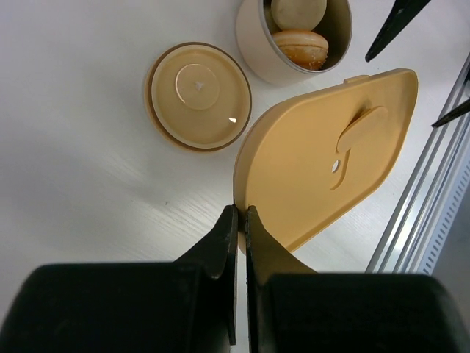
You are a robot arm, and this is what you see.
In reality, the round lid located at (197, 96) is 11.1cm wide.
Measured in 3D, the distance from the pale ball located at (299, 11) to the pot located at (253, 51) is 6.9cm.
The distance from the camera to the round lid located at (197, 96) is 29.5cm.
